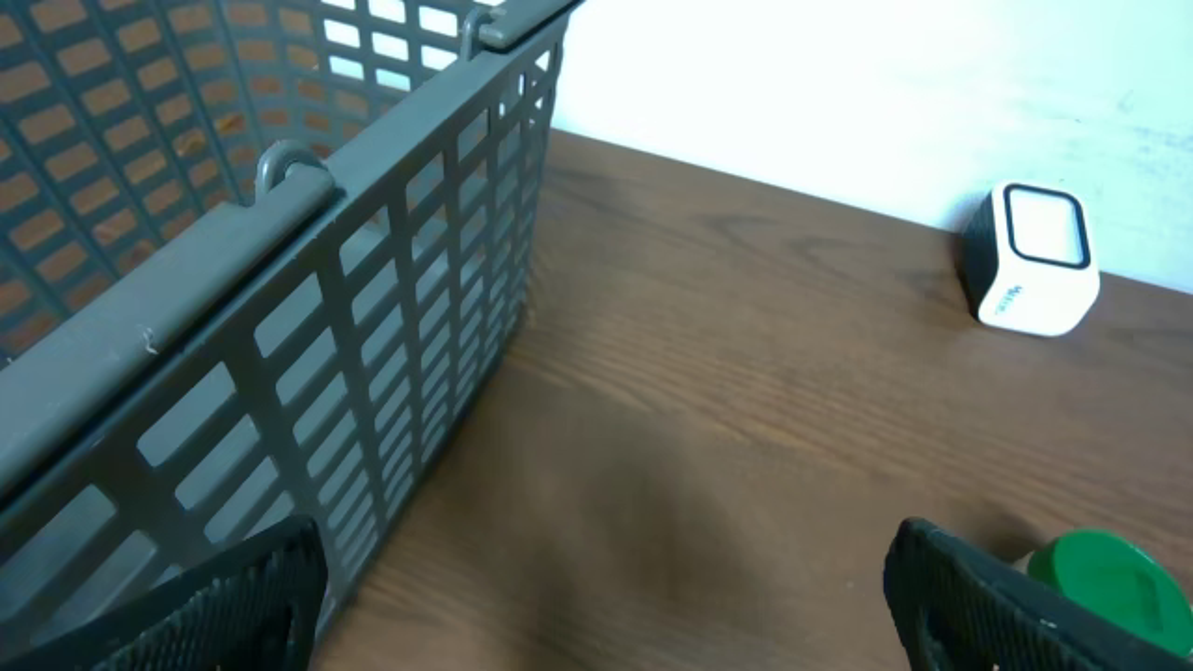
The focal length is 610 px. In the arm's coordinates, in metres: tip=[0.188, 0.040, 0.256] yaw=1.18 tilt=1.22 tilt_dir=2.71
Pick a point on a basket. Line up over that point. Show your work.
Basket: pixel (246, 394)
Going straight down, the gripper lands: below the picture
Offset right in the picture ≈ -0.088 m
Offset up in the picture ≈ 0.057 m
Picture right, in the arm's axes = (cos(yaw), sin(yaw)) = (cos(1.18), sin(1.18)) = (0.381, 0.925)
Picture up, in the arm's axes = (-sin(yaw), cos(yaw)) = (-0.925, 0.381)
Move = offset right · picture right + offset up · picture up = -0.088 · (0.381, 0.925) + 0.057 · (-0.925, 0.381) = (-0.086, -0.060) m
Target = tip + move = (0.188, 0.040) + (-0.086, -0.060) = (0.102, -0.020) m
Length of the move = √((-0.086)² + (-0.060)²) = 0.105 m
Lined up before the move (within 0.02 m)? 0.105 ≥ 0.02, so no
